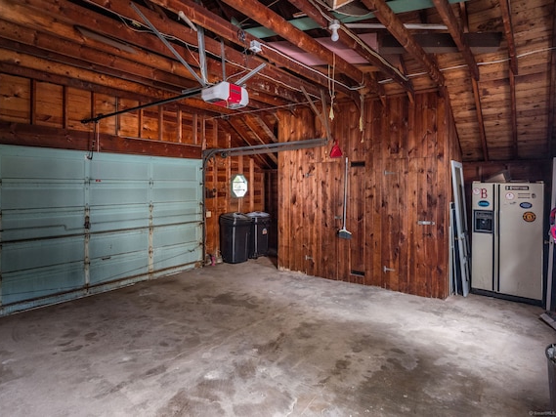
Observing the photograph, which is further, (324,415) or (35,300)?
(35,300)

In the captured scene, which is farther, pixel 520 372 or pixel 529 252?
pixel 529 252

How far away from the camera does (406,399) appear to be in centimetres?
238

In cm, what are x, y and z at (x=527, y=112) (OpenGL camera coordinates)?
(311, 120, -428)

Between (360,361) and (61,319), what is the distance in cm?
327

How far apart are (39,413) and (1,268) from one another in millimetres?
2465

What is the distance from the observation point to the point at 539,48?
3.39m

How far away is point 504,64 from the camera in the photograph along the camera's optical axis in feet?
12.2

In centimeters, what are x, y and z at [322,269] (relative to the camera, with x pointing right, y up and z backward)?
(74, -101, -557)

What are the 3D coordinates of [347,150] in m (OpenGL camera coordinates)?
(1.08, 0.90, -5.28)

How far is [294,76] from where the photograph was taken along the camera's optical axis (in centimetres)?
426

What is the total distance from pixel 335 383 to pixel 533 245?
3.52 meters

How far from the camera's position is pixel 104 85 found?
439 centimetres

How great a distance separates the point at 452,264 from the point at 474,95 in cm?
223

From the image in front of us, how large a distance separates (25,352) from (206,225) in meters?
3.81

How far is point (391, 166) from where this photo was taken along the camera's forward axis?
4.91 metres

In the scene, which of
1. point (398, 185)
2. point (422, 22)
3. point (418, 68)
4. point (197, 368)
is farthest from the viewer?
point (398, 185)

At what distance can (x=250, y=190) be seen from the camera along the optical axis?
7.43 meters

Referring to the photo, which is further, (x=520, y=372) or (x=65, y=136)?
(x=65, y=136)

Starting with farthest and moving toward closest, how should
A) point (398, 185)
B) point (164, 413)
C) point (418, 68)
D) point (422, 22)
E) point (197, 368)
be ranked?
point (398, 185) > point (418, 68) > point (422, 22) > point (197, 368) > point (164, 413)

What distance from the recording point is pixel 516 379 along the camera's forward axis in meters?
2.66

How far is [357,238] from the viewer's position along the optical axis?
5.22 meters

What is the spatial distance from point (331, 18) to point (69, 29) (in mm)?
2347
